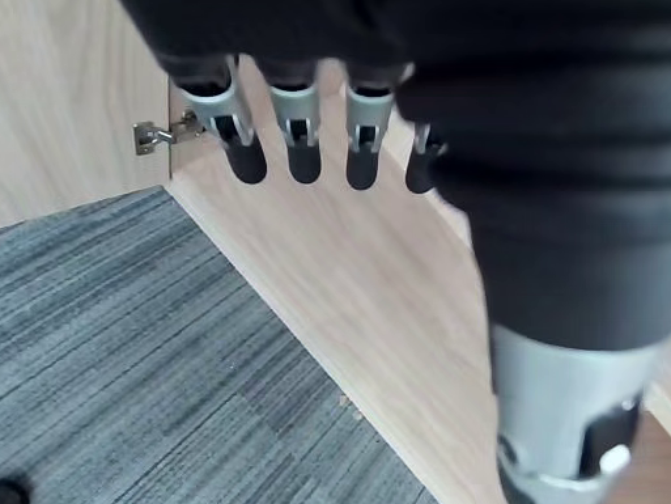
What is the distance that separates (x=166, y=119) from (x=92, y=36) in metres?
0.142

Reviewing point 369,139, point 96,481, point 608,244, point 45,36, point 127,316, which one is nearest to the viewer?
point 608,244

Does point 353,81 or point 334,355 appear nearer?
point 353,81

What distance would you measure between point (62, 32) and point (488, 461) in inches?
28.60

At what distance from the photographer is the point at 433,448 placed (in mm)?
584

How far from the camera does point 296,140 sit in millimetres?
162

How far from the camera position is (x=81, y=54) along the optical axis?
33.5 centimetres

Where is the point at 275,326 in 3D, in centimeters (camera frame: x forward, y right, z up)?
(63.0, -9.4, -11.7)

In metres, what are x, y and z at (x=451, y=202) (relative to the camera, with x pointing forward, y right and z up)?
(0.061, 0.018, 0.008)

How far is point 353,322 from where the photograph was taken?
0.606 meters

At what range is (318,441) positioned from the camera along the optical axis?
59.1 centimetres

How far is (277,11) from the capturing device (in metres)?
0.062

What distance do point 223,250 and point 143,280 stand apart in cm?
11.8

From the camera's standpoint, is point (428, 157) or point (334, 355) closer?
point (428, 157)

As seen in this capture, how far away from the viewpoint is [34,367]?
0.504 metres

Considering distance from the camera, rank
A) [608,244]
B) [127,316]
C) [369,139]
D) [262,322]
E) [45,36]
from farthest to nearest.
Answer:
[262,322]
[127,316]
[45,36]
[369,139]
[608,244]

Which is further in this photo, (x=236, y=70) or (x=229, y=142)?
(x=229, y=142)

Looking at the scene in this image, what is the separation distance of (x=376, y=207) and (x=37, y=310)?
503 mm

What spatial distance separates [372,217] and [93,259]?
0.418 meters

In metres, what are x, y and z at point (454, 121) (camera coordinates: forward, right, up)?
(0.055, 0.017, 0.018)

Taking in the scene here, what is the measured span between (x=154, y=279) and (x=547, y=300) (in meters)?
0.612

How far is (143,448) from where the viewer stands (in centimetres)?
51.3

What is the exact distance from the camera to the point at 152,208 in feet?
2.050
